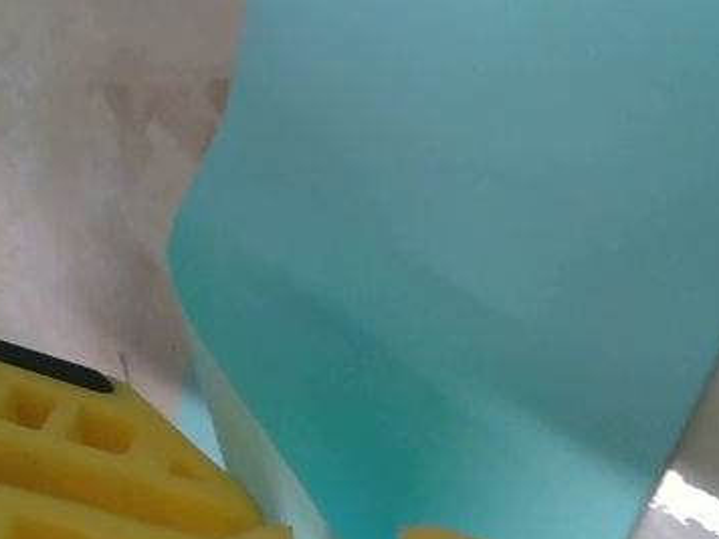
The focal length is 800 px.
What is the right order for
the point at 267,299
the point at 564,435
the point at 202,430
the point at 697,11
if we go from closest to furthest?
the point at 697,11 < the point at 564,435 < the point at 267,299 < the point at 202,430

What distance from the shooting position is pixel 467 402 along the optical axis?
124mm

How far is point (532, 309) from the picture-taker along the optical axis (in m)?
0.11

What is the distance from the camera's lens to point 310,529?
0.15m

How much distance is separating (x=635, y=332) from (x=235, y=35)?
0.283ft

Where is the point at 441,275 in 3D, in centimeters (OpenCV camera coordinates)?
(1.3, 0.1, 12.3)

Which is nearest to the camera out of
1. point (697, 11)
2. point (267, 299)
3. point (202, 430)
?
point (697, 11)

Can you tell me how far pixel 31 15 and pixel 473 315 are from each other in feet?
0.44

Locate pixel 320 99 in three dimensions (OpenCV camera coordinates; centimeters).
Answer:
(-0.7, -2.8, 13.3)

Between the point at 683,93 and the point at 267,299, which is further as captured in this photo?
the point at 267,299

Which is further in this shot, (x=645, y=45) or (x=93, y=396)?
(x=93, y=396)

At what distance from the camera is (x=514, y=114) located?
0.362ft

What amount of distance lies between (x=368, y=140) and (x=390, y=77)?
1.1 centimetres

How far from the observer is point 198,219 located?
15.9 cm

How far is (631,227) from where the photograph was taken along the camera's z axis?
0.336 feet

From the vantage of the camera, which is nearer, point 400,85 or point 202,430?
point 400,85

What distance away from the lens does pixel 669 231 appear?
3.91 inches

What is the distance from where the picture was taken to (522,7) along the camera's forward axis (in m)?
0.11

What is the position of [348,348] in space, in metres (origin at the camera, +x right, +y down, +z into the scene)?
(-0.002, 0.014, 0.138)

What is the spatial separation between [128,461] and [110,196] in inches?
3.15

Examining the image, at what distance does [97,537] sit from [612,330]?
0.07 m

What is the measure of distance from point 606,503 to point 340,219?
0.198 feet

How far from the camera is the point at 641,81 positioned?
9.8 centimetres
